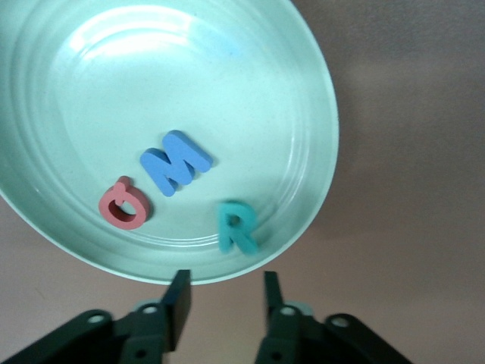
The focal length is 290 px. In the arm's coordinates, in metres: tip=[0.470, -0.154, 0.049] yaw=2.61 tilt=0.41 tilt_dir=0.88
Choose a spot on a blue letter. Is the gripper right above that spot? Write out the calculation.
Blue letter: pixel (169, 170)
Where the gripper would land: (233, 249)
Error right in the image ≈ -0.036 m
Error up in the image ≈ 0.058 m
Image right, in the arm's axes = (cos(yaw), sin(yaw)) = (cos(2.61), sin(2.61)) = (-0.862, 0.507)
Image up, in the arm's axes = (-sin(yaw), cos(yaw)) = (-0.507, -0.862)
Move = error right · image right + error up · image up = -0.036 · (-0.862, 0.507) + 0.058 · (-0.507, -0.862) = (0.002, -0.068) m
New position = tip + move = (0.470, -0.154) + (0.002, -0.068) = (0.472, -0.222) m
Distance to move = √(0.002² + (-0.068)²) = 0.068 m
Lined up (within 0.02 m)? 0.068 ≥ 0.02, so no
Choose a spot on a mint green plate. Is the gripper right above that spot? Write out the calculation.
Mint green plate: pixel (103, 76)
Where the gripper would land: (233, 249)
Error right in the image ≈ -0.067 m
Error up in the image ≈ 0.110 m
Image right, in the arm's axes = (cos(yaw), sin(yaw)) = (cos(2.61), sin(2.61)) = (-0.862, 0.507)
Image up, in the arm's axes = (-sin(yaw), cos(yaw)) = (-0.507, -0.862)
Move = error right · image right + error up · image up = -0.067 · (-0.862, 0.507) + 0.110 · (-0.507, -0.862) = (0.002, -0.129) m
New position = tip + move = (0.470, -0.154) + (0.002, -0.129) = (0.472, -0.283) m
Distance to move = √(0.002² + (-0.129)²) = 0.129 m
Lined up (within 0.02 m)? 0.129 ≥ 0.02, so no
